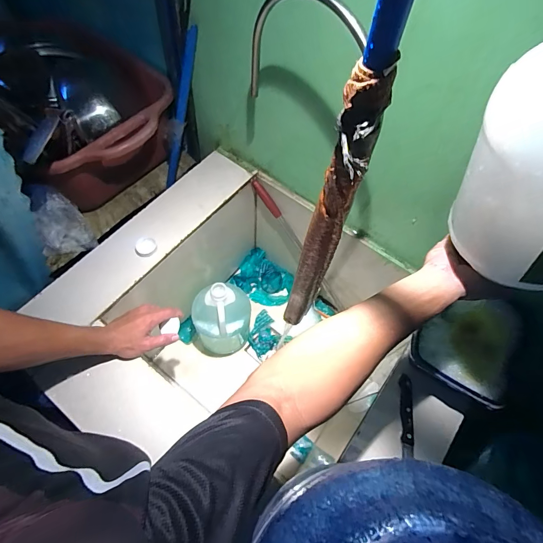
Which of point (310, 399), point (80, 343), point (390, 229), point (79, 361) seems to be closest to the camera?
point (310, 399)

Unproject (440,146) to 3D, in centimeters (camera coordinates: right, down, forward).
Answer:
(24.8, -18.3, 49.2)

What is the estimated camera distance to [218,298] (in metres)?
0.768

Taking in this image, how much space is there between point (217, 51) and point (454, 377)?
733 mm

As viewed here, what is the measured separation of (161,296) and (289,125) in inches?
19.46

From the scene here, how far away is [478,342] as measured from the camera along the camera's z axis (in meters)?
0.568

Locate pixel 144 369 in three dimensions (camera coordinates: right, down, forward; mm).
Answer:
(-228, 176, 602)

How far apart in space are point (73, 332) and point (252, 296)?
606mm

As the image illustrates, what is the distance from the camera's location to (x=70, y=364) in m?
0.592

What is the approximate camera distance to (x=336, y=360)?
361 mm

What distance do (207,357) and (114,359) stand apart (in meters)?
0.414

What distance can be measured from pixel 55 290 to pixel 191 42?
0.539 metres

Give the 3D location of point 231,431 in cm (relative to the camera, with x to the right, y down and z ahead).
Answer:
(-3.2, 13.0, 27.2)

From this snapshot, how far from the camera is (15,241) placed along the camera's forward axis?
60.8cm

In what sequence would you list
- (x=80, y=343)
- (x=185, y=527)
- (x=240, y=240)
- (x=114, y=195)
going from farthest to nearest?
(x=240, y=240) > (x=114, y=195) > (x=80, y=343) > (x=185, y=527)

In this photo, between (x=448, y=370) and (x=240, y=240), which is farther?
(x=240, y=240)

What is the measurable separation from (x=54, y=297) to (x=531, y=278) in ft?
2.414

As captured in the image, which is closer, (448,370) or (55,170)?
(448,370)

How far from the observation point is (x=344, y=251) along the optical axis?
35.79 inches

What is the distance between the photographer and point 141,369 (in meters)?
0.601

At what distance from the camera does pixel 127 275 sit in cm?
67.7

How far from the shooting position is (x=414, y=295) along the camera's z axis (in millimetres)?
394

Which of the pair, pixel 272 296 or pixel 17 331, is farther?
pixel 272 296
